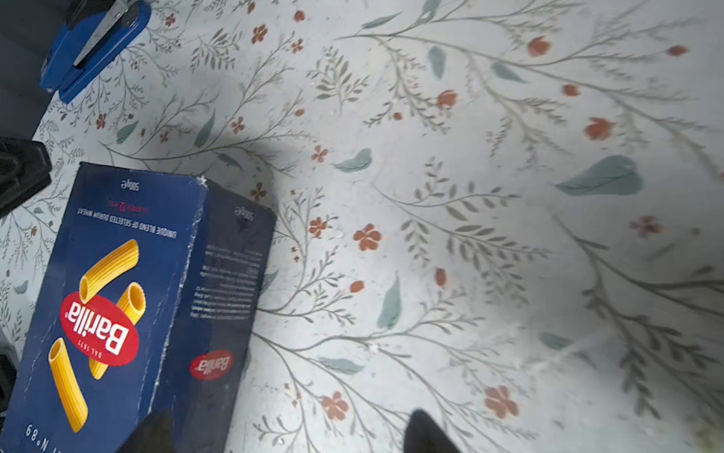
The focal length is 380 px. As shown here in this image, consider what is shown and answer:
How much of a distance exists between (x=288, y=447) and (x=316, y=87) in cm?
22.9

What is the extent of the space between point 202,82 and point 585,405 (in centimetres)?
34.1

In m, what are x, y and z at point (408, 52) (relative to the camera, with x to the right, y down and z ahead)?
(0.028, -0.110, 0.265)

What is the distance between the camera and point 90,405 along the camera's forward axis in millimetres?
208

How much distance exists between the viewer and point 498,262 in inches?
8.74

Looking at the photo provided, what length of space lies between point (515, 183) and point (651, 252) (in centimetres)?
6.2

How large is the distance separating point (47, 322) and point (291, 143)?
8.34 inches

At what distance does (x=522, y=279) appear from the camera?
0.713 feet

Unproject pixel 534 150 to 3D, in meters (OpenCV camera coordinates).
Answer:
(0.089, -0.039, 0.228)

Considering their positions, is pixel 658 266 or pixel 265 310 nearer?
pixel 658 266

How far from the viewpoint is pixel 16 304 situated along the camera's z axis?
1.171 ft

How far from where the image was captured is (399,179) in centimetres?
24.9

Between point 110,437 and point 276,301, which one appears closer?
point 110,437

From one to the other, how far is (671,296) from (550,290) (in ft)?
0.144

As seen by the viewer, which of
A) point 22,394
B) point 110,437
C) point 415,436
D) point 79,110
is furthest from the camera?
point 79,110

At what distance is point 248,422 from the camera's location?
24.6 centimetres

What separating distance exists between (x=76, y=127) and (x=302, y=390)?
1.250 feet

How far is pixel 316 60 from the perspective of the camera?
0.289 metres

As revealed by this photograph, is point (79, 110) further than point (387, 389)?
Yes

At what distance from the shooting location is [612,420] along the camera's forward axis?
19.6cm

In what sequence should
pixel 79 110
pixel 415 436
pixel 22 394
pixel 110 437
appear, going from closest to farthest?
1. pixel 415 436
2. pixel 110 437
3. pixel 22 394
4. pixel 79 110

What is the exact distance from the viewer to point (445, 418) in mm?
214

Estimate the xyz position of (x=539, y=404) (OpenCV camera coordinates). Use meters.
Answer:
(0.080, 0.078, 0.204)
